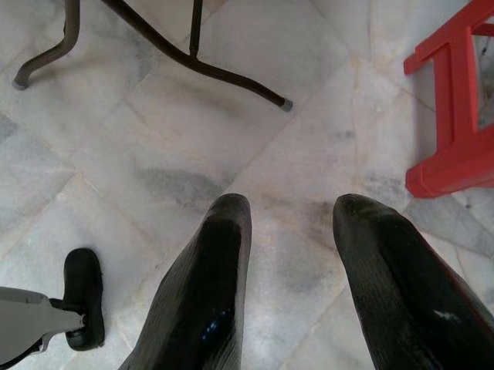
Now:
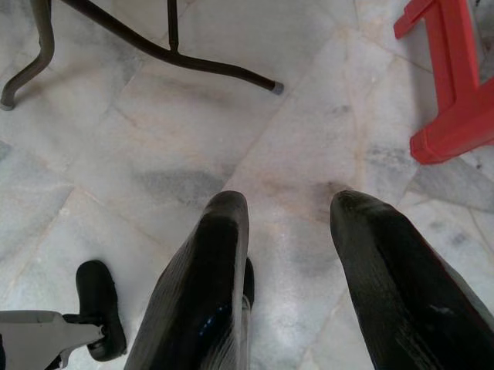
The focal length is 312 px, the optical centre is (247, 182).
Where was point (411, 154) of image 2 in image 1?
[405, 186]
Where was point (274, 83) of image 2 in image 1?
[284, 100]
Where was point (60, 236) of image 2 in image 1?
[54, 220]
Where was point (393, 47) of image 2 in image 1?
[401, 82]
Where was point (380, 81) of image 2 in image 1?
[385, 112]
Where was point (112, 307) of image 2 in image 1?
[96, 297]
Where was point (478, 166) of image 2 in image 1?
[468, 206]
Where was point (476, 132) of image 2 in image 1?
[470, 174]
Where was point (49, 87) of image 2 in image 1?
[64, 73]
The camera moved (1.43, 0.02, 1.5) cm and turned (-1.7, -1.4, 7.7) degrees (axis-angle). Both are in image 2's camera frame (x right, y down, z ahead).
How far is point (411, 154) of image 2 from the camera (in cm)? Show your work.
In image 1: (405, 186)
Lens distortion: small
With the camera's turn undone = (405, 186) rotated by (1.7, 1.4, -7.7) degrees = (413, 155)
Disparity in x = 413 - 411 = 2 px, too small to triangulate
Estimated depth ≈ 66.4 cm
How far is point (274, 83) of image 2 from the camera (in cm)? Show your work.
In image 1: (284, 100)
Lens distortion: small
With the camera's turn undone = (284, 100) rotated by (1.7, 1.4, -7.7) degrees = (280, 85)
Disparity in x = 280 - 274 = 6 px, too small to triangulate
Estimated depth ≈ 66.5 cm
